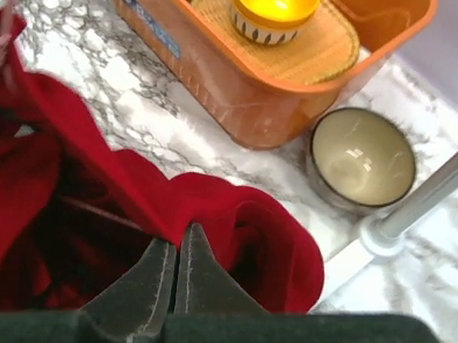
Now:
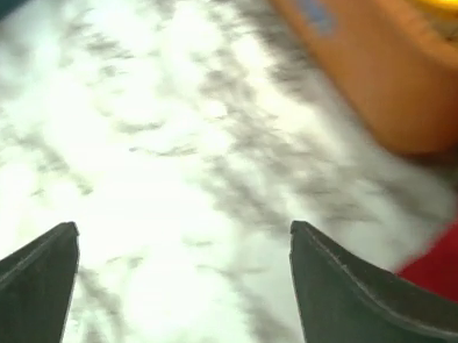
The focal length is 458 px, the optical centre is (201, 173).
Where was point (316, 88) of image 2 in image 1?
[180, 101]
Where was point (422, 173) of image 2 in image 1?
[276, 163]
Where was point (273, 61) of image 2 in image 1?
[139, 80]
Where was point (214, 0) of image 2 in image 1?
[77, 29]
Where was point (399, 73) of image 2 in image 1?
[234, 91]
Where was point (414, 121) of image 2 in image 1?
[256, 126]
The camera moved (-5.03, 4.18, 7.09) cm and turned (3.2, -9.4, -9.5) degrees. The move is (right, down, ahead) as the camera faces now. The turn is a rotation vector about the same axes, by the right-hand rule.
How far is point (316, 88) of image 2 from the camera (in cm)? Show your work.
In image 1: (180, 101)
Lens distortion: small
With the camera's turn undone = (180, 101) rotated by (-3.2, 9.4, 9.5) degrees = (265, 130)
Parallax in x = 265 - 316 = -51 px
Pixels from centre = 265 - 201 = 64 px
Depth = (focal length * move right - pixels from centre * move ahead) / parallax = (458 * (-5.03) - 64 * 7.09) / (-51) = (-2303.74 - 453.76) / (-51) = -2757.5 / (-51) = 54.1 cm
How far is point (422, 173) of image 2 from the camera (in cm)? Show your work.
In image 1: (276, 163)
Lens distortion: small
With the camera's turn undone = (276, 163) rotated by (-3.2, 9.4, 9.5) degrees = (354, 208)
Parallax in x = 354 - 422 = -68 px
Pixels from centre = 354 - 201 = 153 px
Depth = (focal length * move right - pixels from centre * move ahead) / parallax = (458 * (-5.03) - 153 * 7.09) / (-68) = (-2303.74 - 1084.77) / (-68) = -3388.51 / (-68) = 49.8 cm
